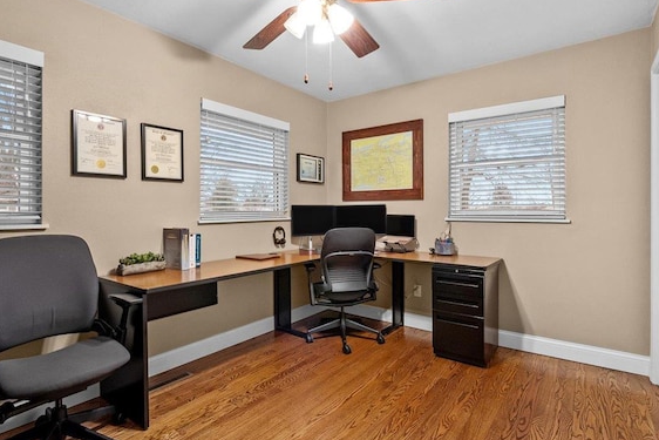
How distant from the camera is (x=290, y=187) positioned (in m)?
3.87

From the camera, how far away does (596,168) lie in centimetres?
294

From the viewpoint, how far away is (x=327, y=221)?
159 inches

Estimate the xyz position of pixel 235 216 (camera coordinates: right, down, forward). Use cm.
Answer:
(-87, -3, 329)

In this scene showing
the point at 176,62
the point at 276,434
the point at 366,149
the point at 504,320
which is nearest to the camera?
the point at 276,434

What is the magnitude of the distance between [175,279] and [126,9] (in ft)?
5.98

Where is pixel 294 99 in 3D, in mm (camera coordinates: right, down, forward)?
(-384, -1317, 3930)

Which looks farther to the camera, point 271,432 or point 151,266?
point 151,266

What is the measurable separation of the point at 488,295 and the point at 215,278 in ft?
6.94

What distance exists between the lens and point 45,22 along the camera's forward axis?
207cm

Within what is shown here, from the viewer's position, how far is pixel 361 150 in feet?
13.7

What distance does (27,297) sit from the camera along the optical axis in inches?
71.6

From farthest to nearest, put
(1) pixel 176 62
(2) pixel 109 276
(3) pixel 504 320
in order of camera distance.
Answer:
(3) pixel 504 320 > (1) pixel 176 62 > (2) pixel 109 276

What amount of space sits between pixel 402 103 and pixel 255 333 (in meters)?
2.78

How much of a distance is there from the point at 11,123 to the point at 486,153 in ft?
11.7

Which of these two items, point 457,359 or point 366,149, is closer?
point 457,359

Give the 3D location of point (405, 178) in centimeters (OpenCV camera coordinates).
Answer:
(79, -44, 389)

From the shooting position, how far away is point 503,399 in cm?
238

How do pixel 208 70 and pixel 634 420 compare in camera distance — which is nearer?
pixel 634 420

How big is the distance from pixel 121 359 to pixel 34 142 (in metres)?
1.39

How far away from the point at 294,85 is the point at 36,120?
7.78 feet

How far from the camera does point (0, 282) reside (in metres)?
1.74

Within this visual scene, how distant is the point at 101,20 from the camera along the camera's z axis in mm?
2322
